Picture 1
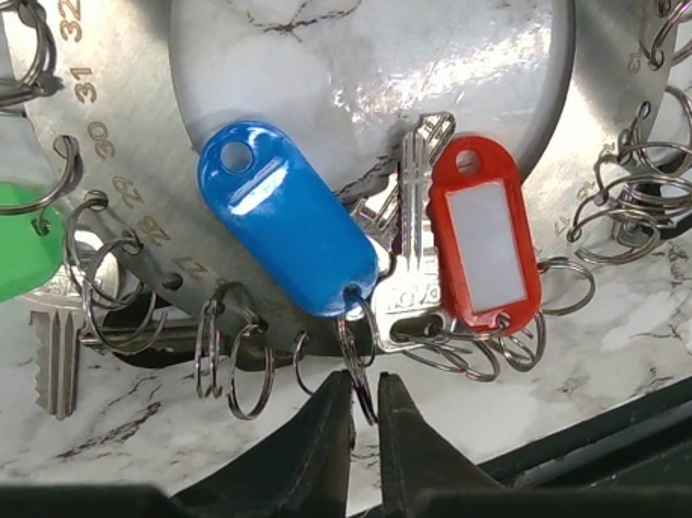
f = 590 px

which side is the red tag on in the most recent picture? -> Right.
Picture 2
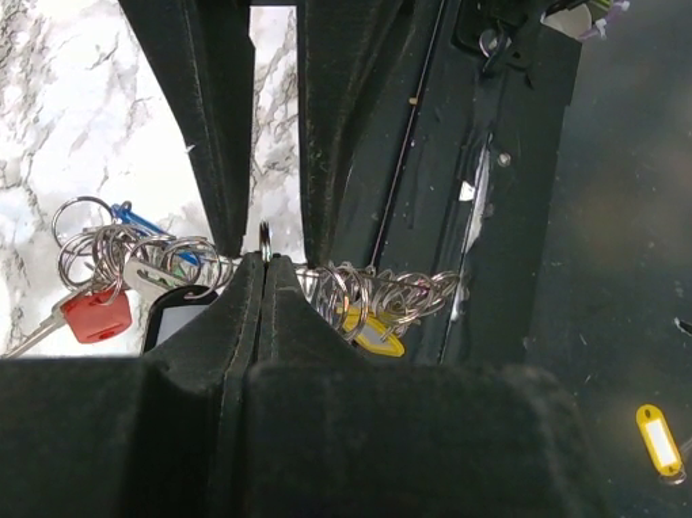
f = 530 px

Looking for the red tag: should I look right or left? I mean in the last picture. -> Left.
